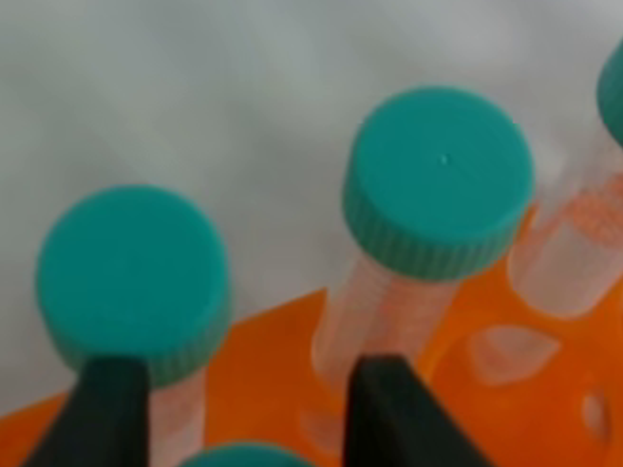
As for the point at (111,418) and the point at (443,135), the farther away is the point at (443,135).
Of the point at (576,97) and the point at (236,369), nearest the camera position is the point at (236,369).
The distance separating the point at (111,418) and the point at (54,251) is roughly 2.3 centimeters.
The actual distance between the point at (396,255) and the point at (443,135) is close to 1.4 centimeters.
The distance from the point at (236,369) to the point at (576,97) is 13.6 centimeters.
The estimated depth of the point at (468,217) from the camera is 12.5 centimeters.
